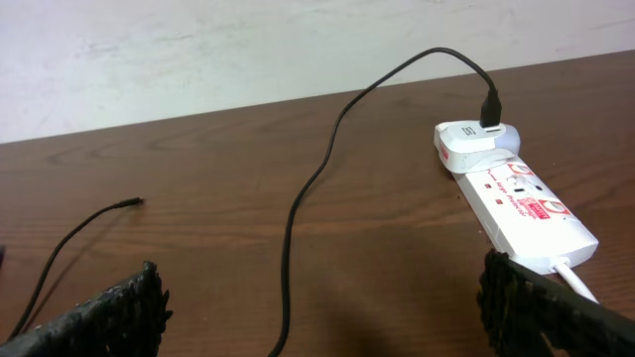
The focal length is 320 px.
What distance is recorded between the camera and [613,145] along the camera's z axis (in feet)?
1.153

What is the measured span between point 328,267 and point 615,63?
1.888 feet

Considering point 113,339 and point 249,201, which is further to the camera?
point 249,201

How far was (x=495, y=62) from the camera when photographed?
1.837 ft

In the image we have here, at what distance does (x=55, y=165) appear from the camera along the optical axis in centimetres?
54.6

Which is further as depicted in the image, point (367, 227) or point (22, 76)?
point (22, 76)

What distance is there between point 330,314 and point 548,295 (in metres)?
0.197

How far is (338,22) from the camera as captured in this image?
525mm

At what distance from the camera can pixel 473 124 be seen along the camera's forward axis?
12.54 inches

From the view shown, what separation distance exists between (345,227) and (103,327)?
0.260 m

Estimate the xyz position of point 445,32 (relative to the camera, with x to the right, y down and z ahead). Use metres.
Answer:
(0.219, -0.241, 0.532)

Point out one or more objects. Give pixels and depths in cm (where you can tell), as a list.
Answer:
- socket [525, 206]: 26.6 cm
- cable [299, 197]
- adapter [474, 141]: 30.3 cm

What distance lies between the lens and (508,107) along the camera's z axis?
45.2 centimetres

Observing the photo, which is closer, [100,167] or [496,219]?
[496,219]

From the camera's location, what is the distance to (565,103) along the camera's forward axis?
0.437m

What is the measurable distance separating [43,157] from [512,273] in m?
0.741

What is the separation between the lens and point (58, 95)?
23.73 inches

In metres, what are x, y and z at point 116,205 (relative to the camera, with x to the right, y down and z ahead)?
(-0.251, 0.037, 0.405)
